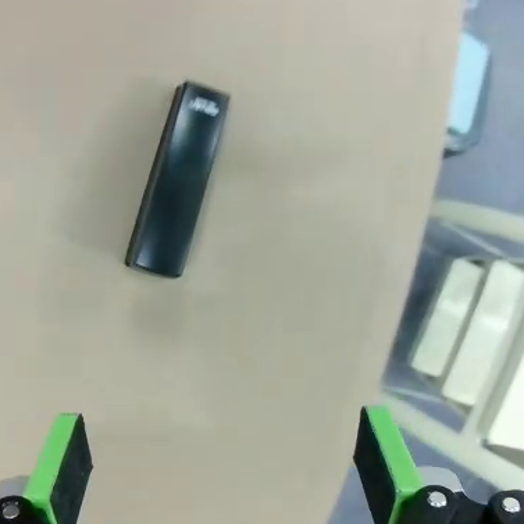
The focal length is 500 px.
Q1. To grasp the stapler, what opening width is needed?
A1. For the stapler, the width is 3.1 centimetres.

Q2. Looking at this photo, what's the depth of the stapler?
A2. Measured from the camera, the stapler is 26.8 centimetres away.

